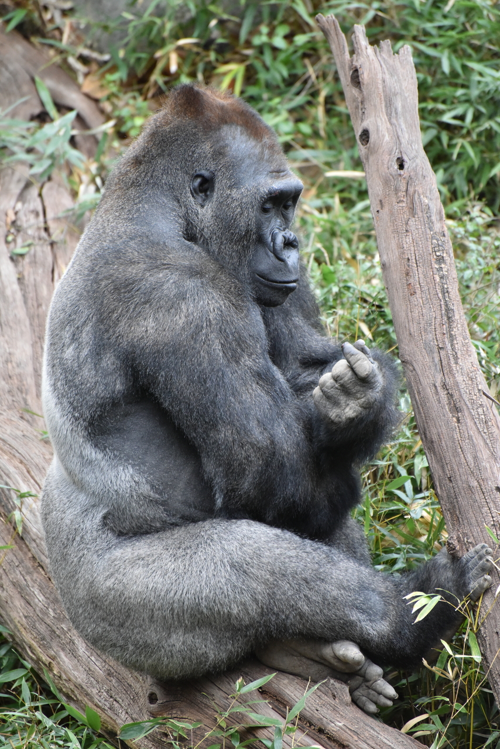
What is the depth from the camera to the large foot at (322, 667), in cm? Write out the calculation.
Edge pixels: (266, 645), (392, 703)
Real span across the view ≈ 24.5 cm
Apparent span = √((392 − 266)² + (703 − 645)²) = 139 px
Focal length ≈ 5360 px
Distance = focal length × real span / apparent span = 5360 × 24.5 / 139 = 944.7 cm
